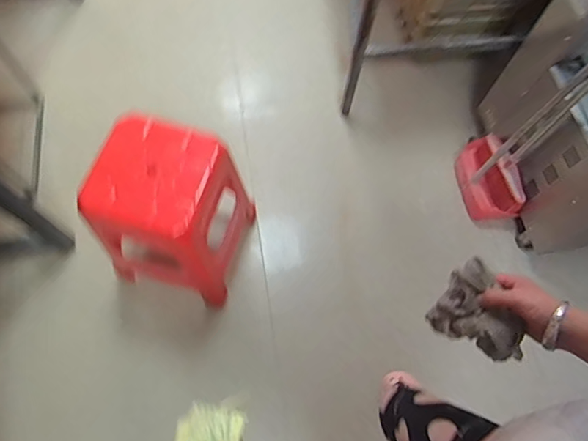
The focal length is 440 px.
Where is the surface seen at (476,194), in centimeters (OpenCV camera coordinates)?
(61.9, -8.8, 148.3)

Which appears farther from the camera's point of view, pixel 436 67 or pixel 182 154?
pixel 436 67

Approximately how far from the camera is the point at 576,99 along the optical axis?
1.16 meters

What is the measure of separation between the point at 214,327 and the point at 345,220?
61.2cm

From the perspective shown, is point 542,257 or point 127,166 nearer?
point 127,166

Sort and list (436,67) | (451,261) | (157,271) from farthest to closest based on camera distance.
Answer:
(436,67) > (451,261) > (157,271)

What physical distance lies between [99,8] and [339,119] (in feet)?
3.68

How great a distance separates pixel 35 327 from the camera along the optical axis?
1477 mm

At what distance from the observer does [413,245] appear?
158.9 cm

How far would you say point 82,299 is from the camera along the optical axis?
1516 millimetres

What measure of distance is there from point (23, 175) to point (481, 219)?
1609 millimetres

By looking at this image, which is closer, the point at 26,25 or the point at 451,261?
the point at 451,261

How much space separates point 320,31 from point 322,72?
0.15 m

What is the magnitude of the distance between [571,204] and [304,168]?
34.43 inches

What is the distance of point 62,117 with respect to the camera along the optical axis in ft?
5.35

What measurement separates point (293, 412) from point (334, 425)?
131 millimetres

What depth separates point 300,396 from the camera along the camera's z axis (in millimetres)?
1330

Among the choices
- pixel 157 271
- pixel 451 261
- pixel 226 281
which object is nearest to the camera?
pixel 157 271

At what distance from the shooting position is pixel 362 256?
159.9 centimetres

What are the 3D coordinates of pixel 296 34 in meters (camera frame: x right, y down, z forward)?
(0.010, -0.708, 1.663)

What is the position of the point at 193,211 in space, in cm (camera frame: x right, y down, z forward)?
(-22.7, -2.1, 99.4)

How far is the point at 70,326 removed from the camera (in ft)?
4.93

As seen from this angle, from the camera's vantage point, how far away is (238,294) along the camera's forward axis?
141.3 centimetres
